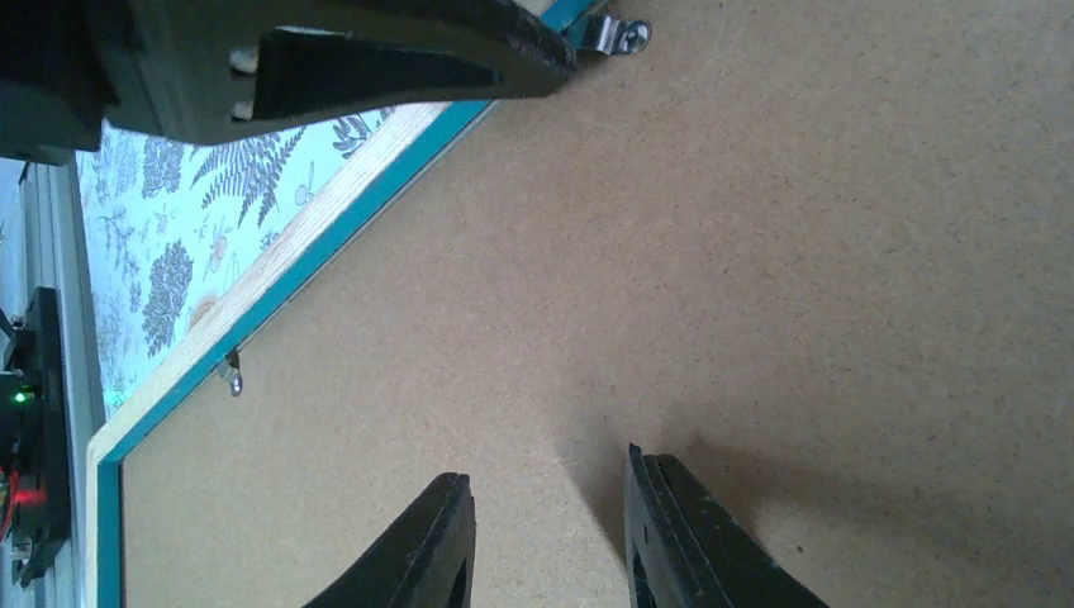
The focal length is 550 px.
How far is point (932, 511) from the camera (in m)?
0.078
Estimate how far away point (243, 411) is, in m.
0.204
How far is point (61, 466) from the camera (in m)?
0.323
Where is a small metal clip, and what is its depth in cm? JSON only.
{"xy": [602, 34], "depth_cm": 11.9}
